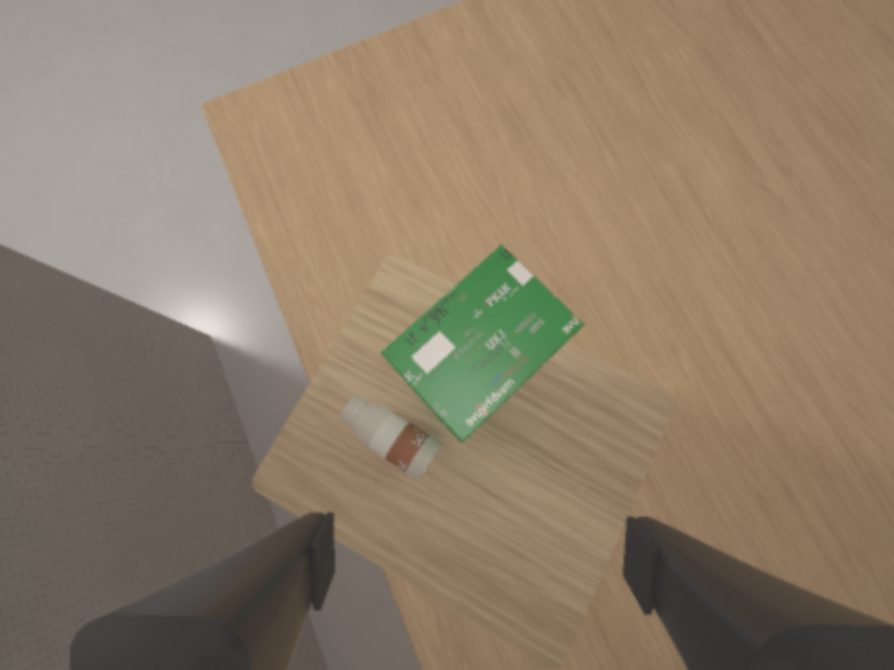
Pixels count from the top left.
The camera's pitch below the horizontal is 77 deg.
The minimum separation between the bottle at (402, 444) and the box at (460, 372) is 0.014 m.
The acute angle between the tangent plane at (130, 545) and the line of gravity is 0 deg.
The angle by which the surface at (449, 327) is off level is 0 deg.
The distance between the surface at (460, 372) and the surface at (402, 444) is 0.207 m.
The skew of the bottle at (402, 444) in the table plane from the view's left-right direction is 33 deg.
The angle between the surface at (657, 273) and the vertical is 90 deg.
